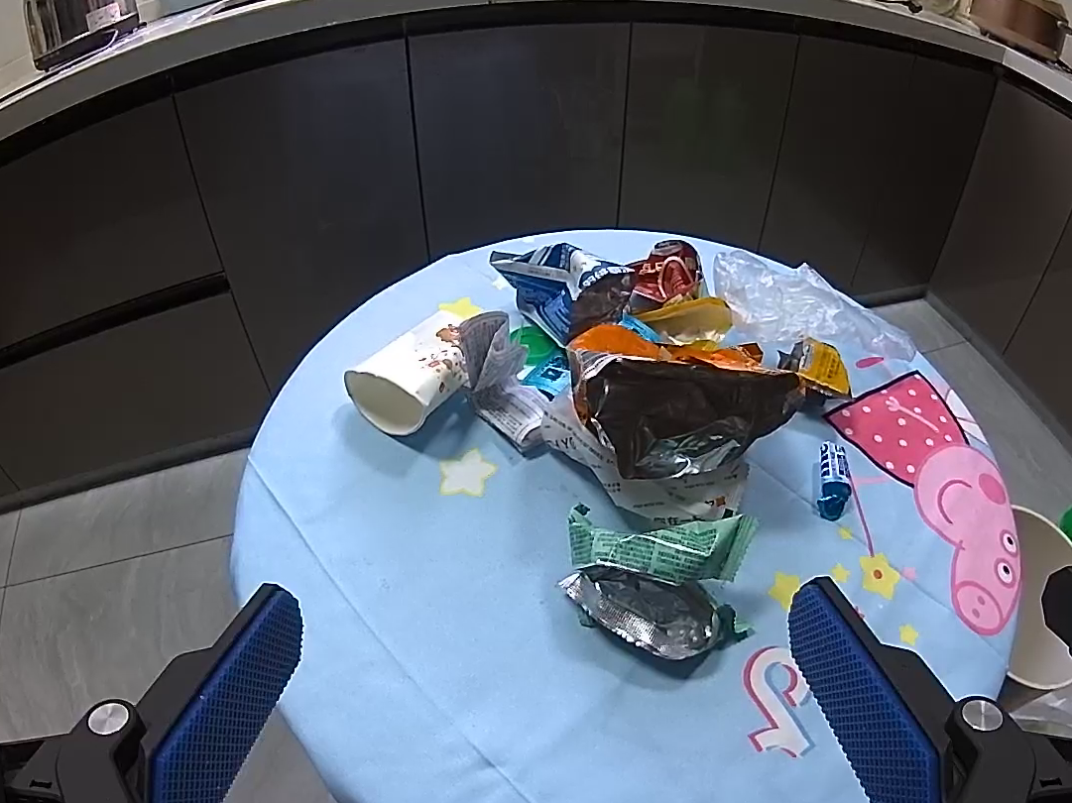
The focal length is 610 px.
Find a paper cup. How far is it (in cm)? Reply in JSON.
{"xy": [415, 373], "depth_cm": 38.2}
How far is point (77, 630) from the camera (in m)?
0.834
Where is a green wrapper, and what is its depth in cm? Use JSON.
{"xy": [684, 552], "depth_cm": 28.3}
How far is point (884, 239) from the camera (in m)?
1.300
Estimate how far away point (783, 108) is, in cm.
95.9
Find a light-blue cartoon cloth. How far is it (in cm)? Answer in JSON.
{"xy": [585, 775], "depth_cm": 25.8}
